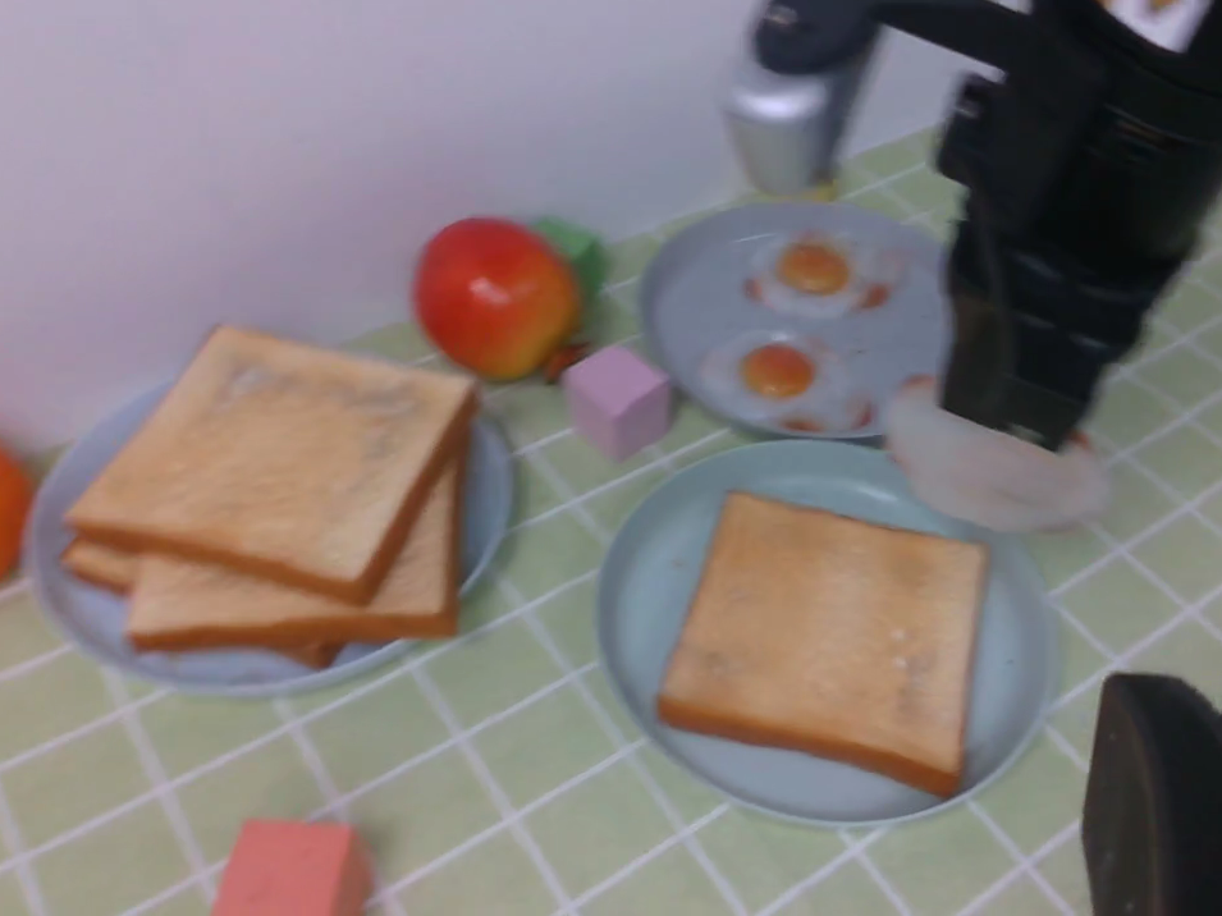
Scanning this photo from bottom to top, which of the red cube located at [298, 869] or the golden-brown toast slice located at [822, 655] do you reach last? the golden-brown toast slice
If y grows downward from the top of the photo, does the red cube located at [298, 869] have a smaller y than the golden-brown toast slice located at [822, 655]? no
